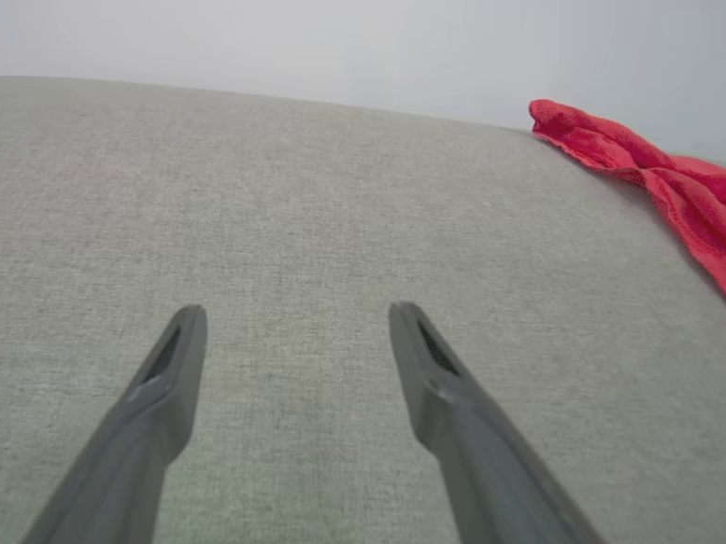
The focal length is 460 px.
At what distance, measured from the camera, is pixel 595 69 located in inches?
23.34

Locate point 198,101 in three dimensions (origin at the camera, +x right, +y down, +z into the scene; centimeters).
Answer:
(-12.8, -13.4, 34.2)

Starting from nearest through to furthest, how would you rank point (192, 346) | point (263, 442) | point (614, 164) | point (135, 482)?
1. point (135, 482)
2. point (192, 346)
3. point (263, 442)
4. point (614, 164)

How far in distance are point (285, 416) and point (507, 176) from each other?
234 mm

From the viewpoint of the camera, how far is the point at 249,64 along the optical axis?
52.5 cm

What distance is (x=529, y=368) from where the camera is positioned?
0.686 ft

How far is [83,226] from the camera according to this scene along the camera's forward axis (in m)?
0.216

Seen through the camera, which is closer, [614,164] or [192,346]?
[192,346]

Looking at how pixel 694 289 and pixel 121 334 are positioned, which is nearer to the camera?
pixel 121 334

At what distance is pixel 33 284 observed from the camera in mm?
187

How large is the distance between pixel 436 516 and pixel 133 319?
0.447ft

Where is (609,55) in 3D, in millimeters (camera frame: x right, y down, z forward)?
(295, -262, 582)

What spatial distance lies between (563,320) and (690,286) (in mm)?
93

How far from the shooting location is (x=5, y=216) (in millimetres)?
212

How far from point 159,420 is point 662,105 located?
0.748 m

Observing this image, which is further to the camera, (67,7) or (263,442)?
(67,7)

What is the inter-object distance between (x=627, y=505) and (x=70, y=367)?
21.1 cm

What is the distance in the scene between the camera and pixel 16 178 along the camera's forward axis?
23.6 cm

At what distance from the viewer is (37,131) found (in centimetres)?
27.6

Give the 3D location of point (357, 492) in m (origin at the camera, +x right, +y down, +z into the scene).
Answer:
(-0.003, 0.074, 0.161)

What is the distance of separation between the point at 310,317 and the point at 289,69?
0.428m

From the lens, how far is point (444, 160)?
1.083ft

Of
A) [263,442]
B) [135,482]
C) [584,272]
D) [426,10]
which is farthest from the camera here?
[426,10]
